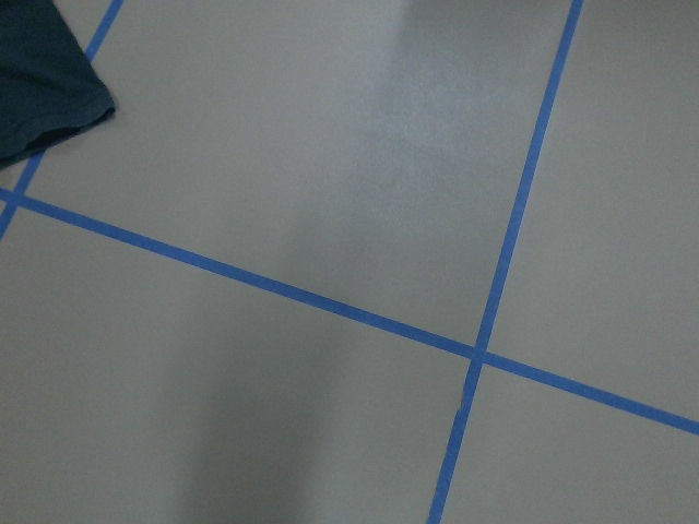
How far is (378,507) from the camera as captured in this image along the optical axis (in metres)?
0.379

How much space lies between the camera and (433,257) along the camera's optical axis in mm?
421

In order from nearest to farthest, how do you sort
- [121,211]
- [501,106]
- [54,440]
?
[54,440]
[121,211]
[501,106]

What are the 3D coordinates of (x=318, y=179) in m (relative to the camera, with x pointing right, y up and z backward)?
(-0.028, 0.069, -0.431)

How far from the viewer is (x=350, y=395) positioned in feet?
1.294

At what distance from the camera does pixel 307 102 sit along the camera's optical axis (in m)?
0.446

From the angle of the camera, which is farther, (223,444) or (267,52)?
(267,52)

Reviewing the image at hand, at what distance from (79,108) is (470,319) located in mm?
376

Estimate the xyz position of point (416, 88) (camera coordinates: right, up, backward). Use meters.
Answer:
(0.059, 0.154, -0.452)

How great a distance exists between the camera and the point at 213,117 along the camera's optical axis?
43.9 cm

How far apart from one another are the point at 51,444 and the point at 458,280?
33.8cm

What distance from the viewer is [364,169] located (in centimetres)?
43.5

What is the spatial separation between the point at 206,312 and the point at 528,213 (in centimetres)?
28.0

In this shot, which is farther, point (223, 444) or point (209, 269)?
point (209, 269)

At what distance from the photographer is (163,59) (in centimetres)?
44.9

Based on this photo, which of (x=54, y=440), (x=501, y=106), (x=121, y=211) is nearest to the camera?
(x=54, y=440)

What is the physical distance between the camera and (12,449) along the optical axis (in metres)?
0.375

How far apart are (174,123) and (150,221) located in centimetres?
8.9

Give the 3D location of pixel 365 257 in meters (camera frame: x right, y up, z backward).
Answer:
(0.012, 0.003, -0.418)

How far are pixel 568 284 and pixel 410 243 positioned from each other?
13.6 cm

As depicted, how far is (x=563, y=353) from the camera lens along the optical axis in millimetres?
408

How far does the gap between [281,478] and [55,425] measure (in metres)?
0.176

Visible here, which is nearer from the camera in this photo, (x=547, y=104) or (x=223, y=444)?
(x=223, y=444)
